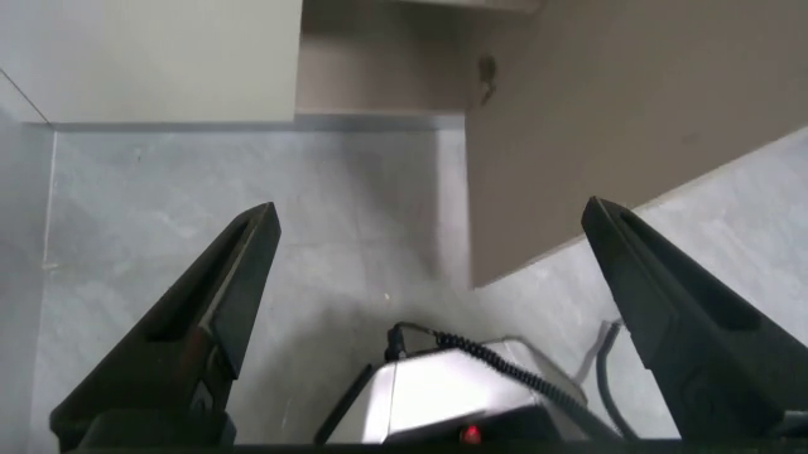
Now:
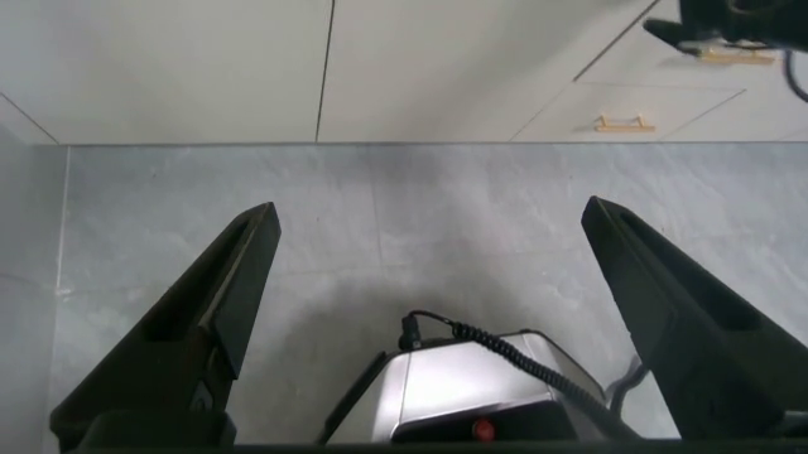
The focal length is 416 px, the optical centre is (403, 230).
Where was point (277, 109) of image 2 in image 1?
[257, 81]
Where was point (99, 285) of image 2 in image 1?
[85, 260]
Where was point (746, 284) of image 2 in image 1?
[702, 256]
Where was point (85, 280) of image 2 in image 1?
[71, 255]
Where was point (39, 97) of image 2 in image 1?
[35, 64]
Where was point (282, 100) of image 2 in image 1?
[262, 71]
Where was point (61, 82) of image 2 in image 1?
[57, 48]
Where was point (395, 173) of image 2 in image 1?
[370, 155]
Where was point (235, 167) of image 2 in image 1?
[218, 149]
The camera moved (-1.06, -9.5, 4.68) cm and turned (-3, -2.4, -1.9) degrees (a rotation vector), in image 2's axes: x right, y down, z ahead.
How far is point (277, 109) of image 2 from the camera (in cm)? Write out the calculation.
In image 1: (257, 81)
Lens distortion: small
With the camera's turn undone = (257, 81) rotated by (3, 2.4, 1.9) degrees = (279, 54)
Shift in y = 54 - 109 = -55 px
Pixels from centre = 54 - 230 = -176 px
Depth = (focal length · move down - pixels from centre · move ahead) / shift = (416 · (-9.5) - (-176) · 4.68) / (-55) = (-3952 - (-823.68)) / (-55) = -3128.32 / (-55) = 56.9 cm
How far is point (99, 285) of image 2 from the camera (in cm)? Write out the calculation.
In image 1: (85, 260)
Lens distortion: small
With the camera's turn undone = (85, 260) rotated by (3, 2.4, 1.9) degrees = (112, 228)
Shift in y = 228 - 285 = -57 px
Pixels from centre = 228 - 230 = -2 px
Depth = (focal length · move down - pixels from centre · move ahead) / shift = (416 · (-9.5) - (-2) · 4.68) / (-57) = (-3952 - (-9.36)) / (-57) = -3942.64 / (-57) = 69.2 cm
